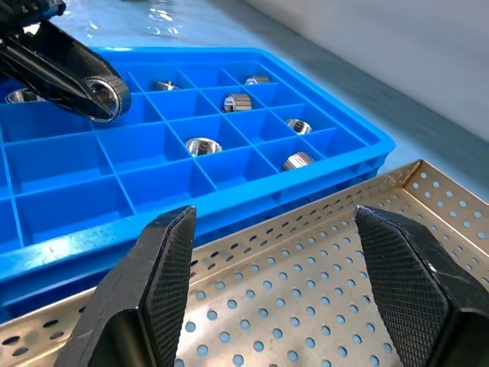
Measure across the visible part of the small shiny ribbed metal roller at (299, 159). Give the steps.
True span ≈ 2.5 cm
Opposite edges: (283, 165), (309, 156)
Span in pixels = sqrt((309 - 283)^2 + (165 - 156)^2) = 28 px
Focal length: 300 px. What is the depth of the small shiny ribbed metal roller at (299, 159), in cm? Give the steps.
Depth = focal length * true span / span in pixels = 300 * 2.5 / 28 = 26.8 cm
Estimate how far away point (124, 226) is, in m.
0.15
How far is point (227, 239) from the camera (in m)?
0.18
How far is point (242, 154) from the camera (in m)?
0.26
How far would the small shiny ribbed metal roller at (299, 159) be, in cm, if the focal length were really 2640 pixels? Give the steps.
Depth = focal length * true span / span in pixels = 2640 * 2.5 / 28 = 235.7 cm
